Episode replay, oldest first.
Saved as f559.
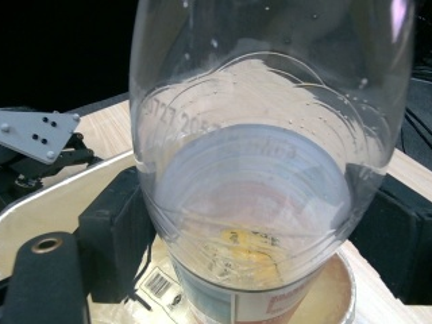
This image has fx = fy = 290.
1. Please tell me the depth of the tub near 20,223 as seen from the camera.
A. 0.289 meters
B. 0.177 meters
B.
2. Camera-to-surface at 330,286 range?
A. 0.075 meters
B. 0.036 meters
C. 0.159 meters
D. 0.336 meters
C.
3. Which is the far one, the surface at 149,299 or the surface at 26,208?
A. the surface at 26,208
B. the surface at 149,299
B.
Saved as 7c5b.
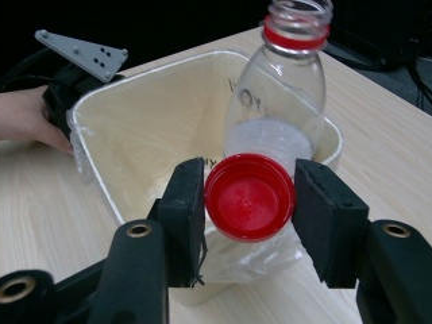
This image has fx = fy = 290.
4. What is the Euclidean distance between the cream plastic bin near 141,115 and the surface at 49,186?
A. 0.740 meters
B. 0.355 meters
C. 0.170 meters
C.
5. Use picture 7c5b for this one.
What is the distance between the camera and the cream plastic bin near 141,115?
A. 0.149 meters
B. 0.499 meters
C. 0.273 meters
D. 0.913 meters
C.
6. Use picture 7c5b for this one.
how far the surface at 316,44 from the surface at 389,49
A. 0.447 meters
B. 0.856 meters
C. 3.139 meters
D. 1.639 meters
D.
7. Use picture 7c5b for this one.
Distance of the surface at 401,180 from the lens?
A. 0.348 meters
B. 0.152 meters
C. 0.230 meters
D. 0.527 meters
A.
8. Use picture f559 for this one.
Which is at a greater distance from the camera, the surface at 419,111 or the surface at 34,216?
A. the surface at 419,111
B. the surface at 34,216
A.
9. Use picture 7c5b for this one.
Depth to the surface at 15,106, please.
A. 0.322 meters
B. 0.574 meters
A.
